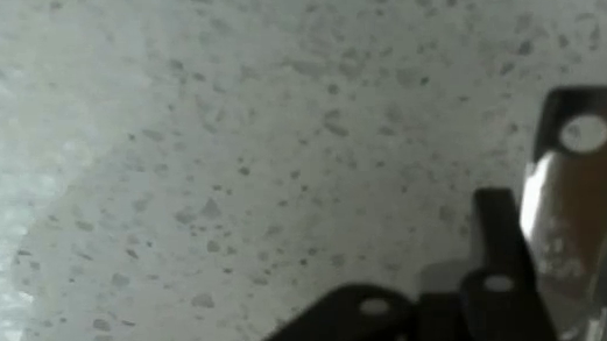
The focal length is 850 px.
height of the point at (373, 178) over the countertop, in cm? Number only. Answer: 0.0
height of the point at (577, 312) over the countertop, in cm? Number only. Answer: 3.8
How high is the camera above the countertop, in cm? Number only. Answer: 14.7
